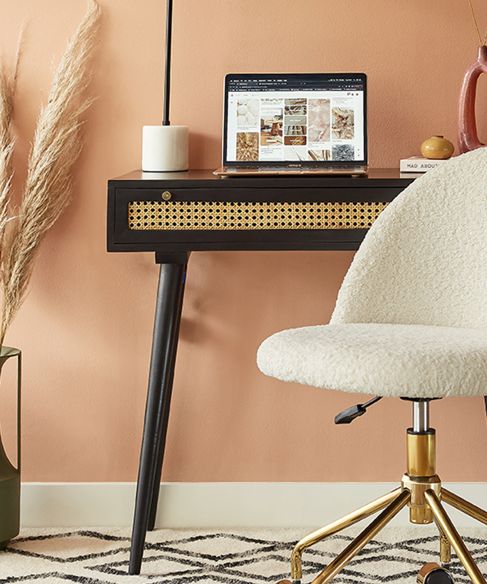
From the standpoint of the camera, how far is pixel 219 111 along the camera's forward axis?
2260 mm

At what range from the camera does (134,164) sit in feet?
7.51

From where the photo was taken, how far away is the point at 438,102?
225cm

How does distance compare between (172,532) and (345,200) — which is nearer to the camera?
(345,200)

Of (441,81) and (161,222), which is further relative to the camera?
(441,81)

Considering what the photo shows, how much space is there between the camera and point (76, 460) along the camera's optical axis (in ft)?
7.66

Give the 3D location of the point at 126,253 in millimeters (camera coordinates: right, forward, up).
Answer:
(-291, 2254, 96)

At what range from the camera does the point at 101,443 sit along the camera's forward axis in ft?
7.65

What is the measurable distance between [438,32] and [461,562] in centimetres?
128

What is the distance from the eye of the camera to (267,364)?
63.9 inches

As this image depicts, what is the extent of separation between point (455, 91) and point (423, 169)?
353 mm

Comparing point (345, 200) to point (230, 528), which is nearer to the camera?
point (345, 200)

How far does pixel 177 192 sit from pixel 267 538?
895 mm

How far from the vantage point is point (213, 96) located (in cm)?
226

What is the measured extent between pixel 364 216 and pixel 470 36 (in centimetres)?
65

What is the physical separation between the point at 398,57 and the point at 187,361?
3.05ft

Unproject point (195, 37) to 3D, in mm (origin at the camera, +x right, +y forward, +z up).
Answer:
(-118, 2243, 631)

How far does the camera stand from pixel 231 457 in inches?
91.8

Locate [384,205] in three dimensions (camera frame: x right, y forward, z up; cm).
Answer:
(30, 192, 18)

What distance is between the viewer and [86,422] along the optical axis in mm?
2328

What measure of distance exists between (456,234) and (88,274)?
37.1 inches
